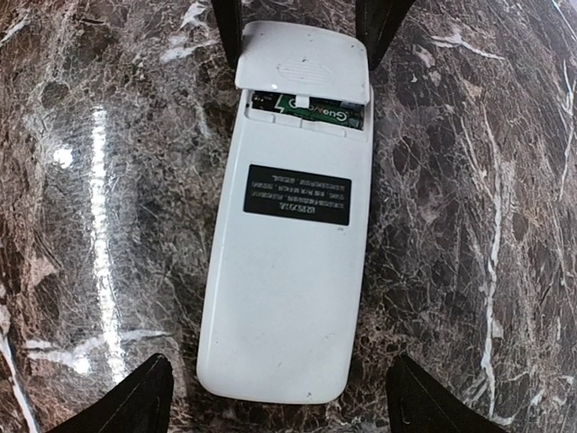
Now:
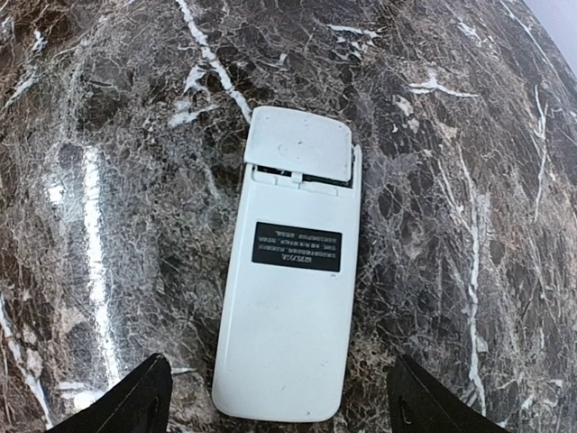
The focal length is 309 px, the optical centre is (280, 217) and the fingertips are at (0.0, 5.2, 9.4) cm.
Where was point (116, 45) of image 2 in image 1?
out of view
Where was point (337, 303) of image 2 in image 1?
[345, 263]
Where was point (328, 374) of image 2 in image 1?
[333, 348]
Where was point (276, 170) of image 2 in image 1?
[274, 100]
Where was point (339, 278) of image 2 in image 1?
[348, 232]
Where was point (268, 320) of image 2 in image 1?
[262, 282]
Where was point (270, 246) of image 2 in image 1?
[266, 193]
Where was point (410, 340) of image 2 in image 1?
[420, 317]
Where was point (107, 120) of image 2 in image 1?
[96, 57]
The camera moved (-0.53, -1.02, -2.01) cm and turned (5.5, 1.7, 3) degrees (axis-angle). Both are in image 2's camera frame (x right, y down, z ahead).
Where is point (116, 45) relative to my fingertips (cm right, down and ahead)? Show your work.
Same point in image 1: out of view, so can't triangulate
Depth ≈ 16.1 cm
Right of the camera ≈ -10.7 cm
Down from the camera ≈ -11.2 cm
From the fingertips = (right, down, depth) - fingertips = (-10.7, -11.2, 16.1) - (0.0, 5.2, 9.4) = (-10.7, -16.4, 6.7) cm
Between the fingers? no
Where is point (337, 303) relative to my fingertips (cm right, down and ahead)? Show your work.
Same point in image 1: (345, 263)
Lens distortion: too large to triangulate
Depth ≈ 12.2 cm
Right of the camera ≈ 2.4 cm
Down from the camera ≈ 3.5 cm
From the fingertips = (right, down, depth) - fingertips = (2.4, 3.5, 12.2) - (0.0, 5.2, 9.4) = (2.4, -1.7, 2.8) cm
Between the fingers? no
